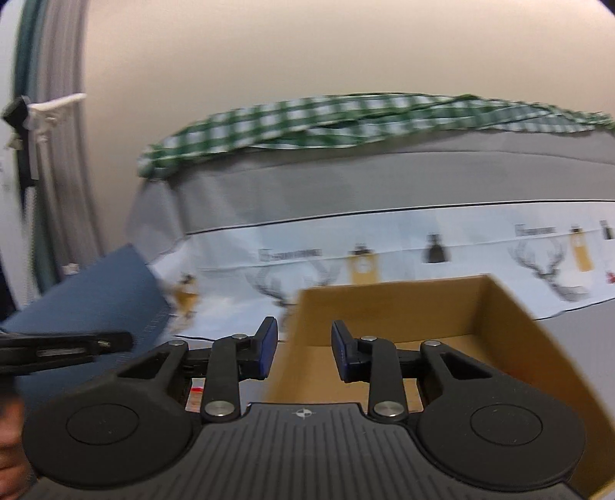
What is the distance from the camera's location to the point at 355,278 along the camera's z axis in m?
0.615

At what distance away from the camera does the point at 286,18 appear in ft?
2.022

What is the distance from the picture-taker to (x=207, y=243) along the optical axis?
2.071 ft

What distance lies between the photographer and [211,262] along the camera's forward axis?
63.9 centimetres

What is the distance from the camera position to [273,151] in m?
0.607

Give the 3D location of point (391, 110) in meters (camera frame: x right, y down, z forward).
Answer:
(0.197, -0.338, 0.576)

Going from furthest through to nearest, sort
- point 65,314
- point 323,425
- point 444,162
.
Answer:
1. point 444,162
2. point 65,314
3. point 323,425

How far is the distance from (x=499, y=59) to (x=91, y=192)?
57.40 inches

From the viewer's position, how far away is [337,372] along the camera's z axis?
374 mm

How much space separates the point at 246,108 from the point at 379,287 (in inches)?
21.45

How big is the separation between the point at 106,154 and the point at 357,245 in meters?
0.896

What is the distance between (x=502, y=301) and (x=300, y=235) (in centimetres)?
43.1

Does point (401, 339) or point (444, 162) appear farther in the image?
point (444, 162)

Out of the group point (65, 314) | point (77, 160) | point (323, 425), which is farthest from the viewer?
point (77, 160)

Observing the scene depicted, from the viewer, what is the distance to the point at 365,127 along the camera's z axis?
1.894ft

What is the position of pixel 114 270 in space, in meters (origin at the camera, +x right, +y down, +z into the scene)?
(-0.380, 0.024, 0.482)

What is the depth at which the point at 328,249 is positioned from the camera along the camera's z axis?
2.059ft

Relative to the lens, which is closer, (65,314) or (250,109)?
(65,314)

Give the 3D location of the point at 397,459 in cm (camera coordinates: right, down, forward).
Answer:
(1.7, 3.7, 4.1)

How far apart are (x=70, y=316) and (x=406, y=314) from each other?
0.516 m

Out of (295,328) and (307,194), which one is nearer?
(295,328)

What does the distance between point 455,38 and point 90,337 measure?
1030 millimetres

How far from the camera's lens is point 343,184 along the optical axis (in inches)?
23.90
